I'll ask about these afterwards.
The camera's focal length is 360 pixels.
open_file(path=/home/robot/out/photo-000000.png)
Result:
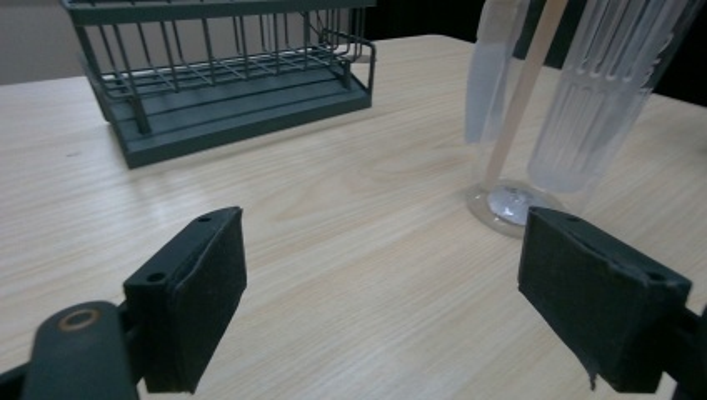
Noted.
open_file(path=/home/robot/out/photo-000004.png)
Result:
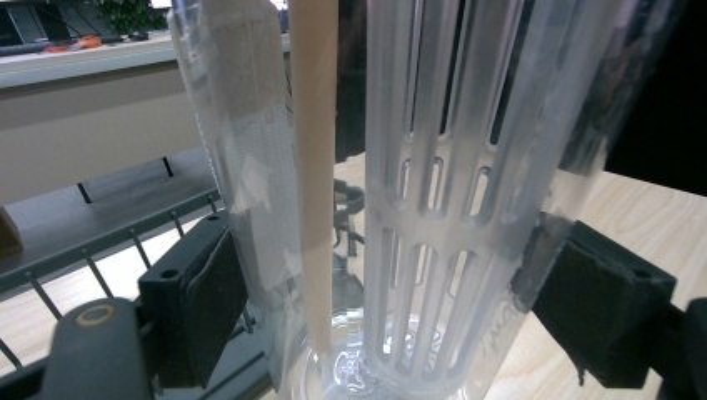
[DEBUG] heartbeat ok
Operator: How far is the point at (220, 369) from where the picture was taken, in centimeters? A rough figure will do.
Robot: 23 cm from the camera.
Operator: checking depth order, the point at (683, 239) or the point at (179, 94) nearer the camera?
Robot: The point at (683, 239) is closer.
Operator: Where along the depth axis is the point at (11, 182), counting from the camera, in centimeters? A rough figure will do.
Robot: 118 cm, roughly.
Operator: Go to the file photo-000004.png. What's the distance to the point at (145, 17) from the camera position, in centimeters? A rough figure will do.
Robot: Looks like 174 cm.
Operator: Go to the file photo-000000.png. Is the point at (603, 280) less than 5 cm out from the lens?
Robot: No
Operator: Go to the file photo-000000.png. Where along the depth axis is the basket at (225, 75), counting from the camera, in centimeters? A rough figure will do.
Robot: About 32 cm.
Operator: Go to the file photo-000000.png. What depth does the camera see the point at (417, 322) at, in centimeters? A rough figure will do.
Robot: I'd say 16 cm.
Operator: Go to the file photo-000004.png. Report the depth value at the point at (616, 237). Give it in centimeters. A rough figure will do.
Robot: 35 cm from the camera.
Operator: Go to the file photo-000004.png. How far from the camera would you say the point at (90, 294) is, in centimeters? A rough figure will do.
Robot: I'd say 33 cm.
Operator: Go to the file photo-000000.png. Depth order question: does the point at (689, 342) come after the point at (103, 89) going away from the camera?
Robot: No
